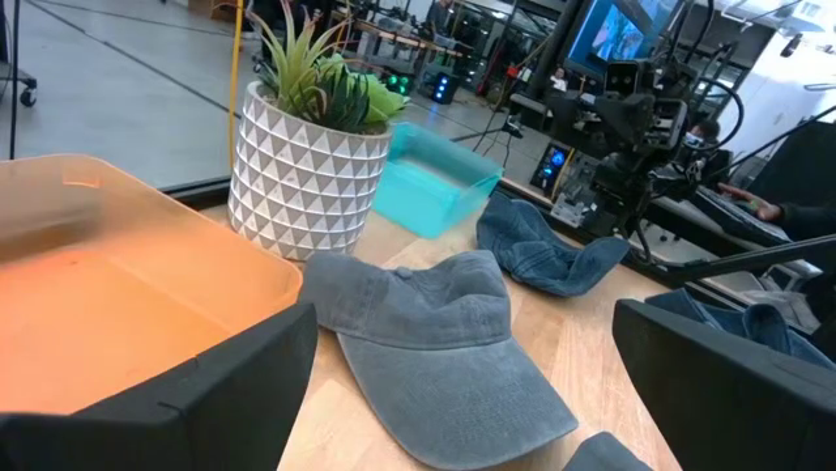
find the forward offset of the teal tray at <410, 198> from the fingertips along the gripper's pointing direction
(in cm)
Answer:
39.6 centimeters
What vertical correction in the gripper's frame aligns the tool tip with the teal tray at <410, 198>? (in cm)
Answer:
7.1 centimeters down
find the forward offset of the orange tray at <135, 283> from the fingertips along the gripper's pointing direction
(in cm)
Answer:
16.2 centimeters
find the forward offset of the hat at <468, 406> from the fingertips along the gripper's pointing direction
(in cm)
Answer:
11.3 centimeters
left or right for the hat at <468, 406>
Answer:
right
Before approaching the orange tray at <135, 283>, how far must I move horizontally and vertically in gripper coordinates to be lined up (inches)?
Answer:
8.1 inches to the left; 2.8 inches down
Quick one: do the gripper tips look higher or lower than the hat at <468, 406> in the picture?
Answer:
higher
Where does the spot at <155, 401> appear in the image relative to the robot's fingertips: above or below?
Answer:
below
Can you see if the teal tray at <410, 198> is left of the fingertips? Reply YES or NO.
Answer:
YES
